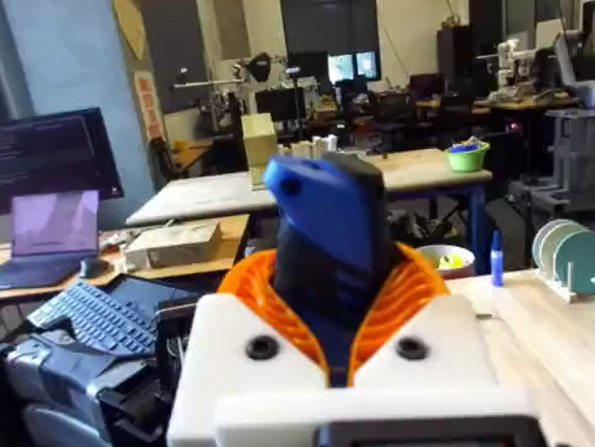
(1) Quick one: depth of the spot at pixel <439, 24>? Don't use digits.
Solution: five hundred forty-nine centimetres
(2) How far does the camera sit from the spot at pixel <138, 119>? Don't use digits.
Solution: three hundred ten centimetres
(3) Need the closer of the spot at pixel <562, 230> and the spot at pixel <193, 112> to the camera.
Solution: the spot at pixel <562, 230>
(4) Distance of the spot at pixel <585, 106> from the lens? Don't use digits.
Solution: three hundred fifty-four centimetres
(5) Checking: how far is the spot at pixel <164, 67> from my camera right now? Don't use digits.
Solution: three hundred ninety-nine centimetres
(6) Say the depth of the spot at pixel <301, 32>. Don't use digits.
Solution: five hundred forty-four centimetres
